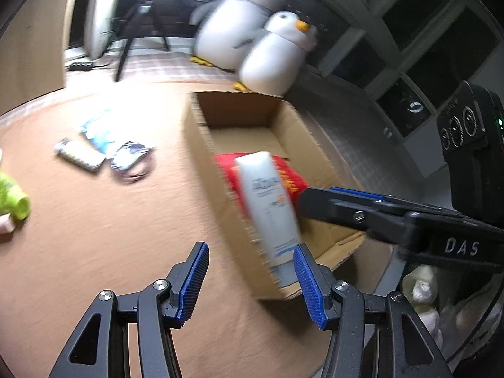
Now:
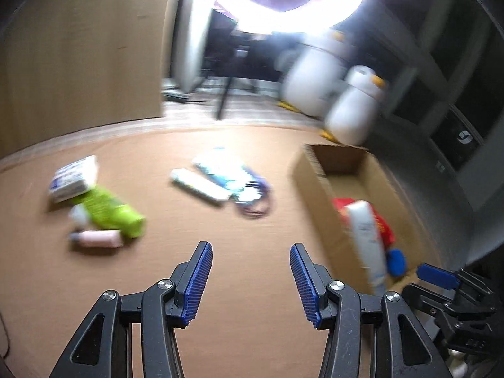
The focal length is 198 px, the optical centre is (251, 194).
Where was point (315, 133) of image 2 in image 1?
[227, 85]
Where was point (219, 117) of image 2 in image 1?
[117, 78]
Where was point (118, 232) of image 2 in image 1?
[8, 216]
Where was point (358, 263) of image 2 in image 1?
[247, 233]
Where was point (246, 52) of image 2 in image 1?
[150, 7]
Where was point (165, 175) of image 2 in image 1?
[52, 148]
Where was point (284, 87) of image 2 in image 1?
[197, 41]
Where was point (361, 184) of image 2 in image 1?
[276, 137]
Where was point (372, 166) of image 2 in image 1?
[288, 116]
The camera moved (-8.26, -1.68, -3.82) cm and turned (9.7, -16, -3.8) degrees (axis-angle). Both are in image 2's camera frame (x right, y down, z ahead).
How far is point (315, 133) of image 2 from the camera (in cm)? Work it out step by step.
In image 1: (227, 85)
Lens distortion: too large to triangulate
Estimated depth ≈ 44.8 cm
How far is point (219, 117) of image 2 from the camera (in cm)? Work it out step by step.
In image 1: (117, 78)
Lens distortion: too large to triangulate
Estimated depth ≈ 38.4 cm
